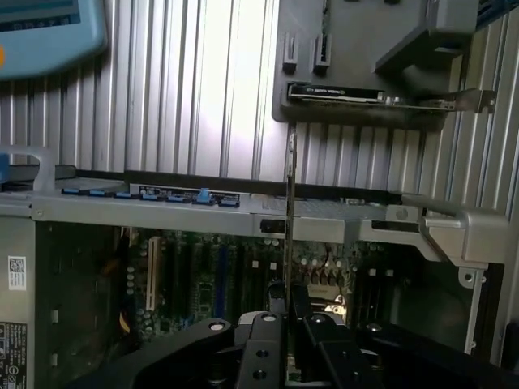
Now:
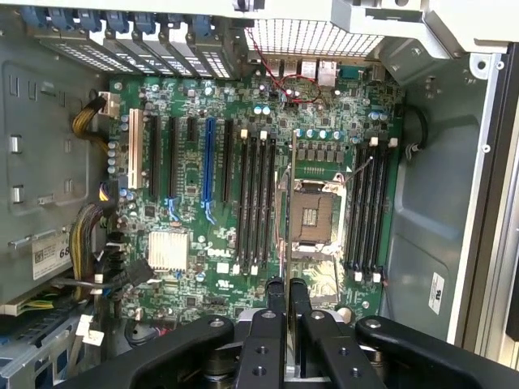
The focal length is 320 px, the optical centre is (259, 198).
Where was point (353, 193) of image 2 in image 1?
[352, 311]
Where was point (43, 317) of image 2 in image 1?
out of view
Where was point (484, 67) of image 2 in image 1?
[470, 279]
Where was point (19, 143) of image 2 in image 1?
[59, 313]
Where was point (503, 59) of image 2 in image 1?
[485, 274]
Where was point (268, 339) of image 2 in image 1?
on the gripper
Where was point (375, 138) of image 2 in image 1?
[374, 270]
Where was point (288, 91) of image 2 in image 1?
hidden
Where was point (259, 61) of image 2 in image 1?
hidden
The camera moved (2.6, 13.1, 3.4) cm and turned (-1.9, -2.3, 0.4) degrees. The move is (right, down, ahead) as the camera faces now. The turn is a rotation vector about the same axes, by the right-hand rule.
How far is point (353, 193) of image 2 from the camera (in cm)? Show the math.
In image 1: (352, 311)
Lens distortion: small
Without the rotation = (352, 311) rotated by (1.9, 2.3, -0.4) degrees = (366, 300)
Shift in y = 300 − 193 = 107 px
Pixels from centre = 300 − 198 = 102 px
Depth = (focal length × move down − pixels from centre × move ahead) ÷ shift = (320 × 13.1 − 102 × 3.4) ÷ 107 = (4192 − 346.8) ÷ 107 = 3845.2 ÷ 107 = 35.9 cm
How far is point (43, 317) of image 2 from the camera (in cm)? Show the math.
In image 1: out of view, so can't triangulate
Depth by eye ≈ 33.3 cm
